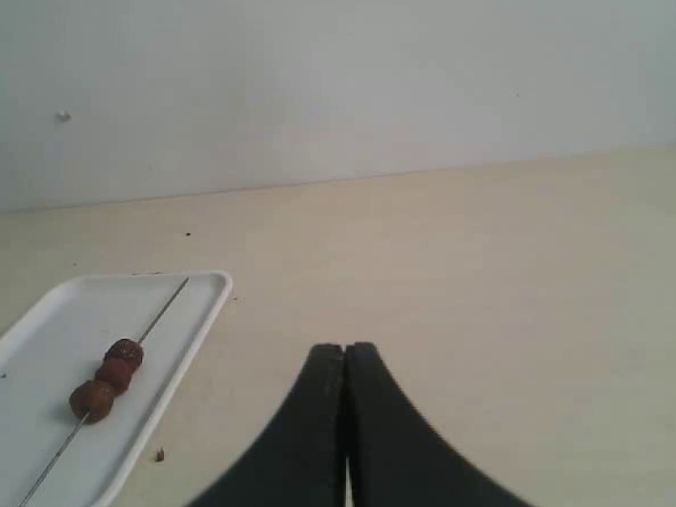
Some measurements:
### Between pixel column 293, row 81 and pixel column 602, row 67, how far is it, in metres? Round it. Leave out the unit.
0.33

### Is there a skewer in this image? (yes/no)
Yes

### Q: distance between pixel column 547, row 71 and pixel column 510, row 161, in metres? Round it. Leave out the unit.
0.11

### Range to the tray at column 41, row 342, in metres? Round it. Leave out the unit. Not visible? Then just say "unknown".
0.49

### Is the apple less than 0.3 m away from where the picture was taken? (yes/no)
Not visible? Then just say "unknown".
unknown

